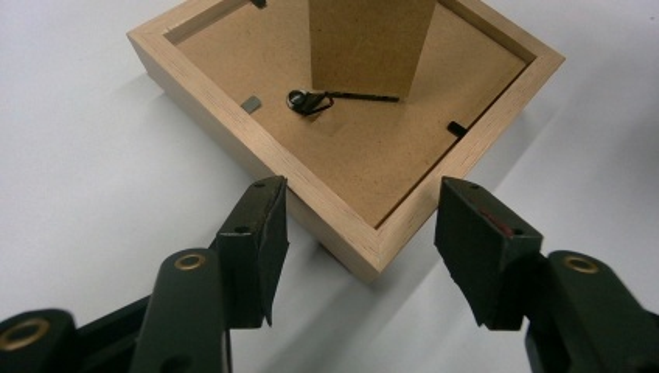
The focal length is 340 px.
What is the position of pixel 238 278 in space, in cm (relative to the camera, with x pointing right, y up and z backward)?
(-1.7, -1.8, -6.4)

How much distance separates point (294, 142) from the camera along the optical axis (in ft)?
0.370

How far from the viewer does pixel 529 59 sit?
0.446 feet

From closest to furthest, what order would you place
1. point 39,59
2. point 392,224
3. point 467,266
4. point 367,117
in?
1. point 467,266
2. point 392,224
3. point 367,117
4. point 39,59

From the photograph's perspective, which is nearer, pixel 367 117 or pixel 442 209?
pixel 442 209

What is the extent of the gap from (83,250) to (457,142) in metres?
0.136

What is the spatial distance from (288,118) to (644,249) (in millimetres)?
154

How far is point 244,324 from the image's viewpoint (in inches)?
2.60

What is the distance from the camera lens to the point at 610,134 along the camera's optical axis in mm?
163

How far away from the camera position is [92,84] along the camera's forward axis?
14.3 centimetres

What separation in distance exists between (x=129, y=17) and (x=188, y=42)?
0.204ft

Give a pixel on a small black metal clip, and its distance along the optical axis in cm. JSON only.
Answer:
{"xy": [305, 100], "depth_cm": 11.8}

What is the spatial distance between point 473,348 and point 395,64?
99 mm

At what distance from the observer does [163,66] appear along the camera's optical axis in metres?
0.114

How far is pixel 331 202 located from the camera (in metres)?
0.101

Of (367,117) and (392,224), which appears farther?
(367,117)

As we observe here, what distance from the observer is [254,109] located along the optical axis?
0.378 ft

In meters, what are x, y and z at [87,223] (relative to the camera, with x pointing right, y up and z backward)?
(-0.085, -0.013, -0.118)
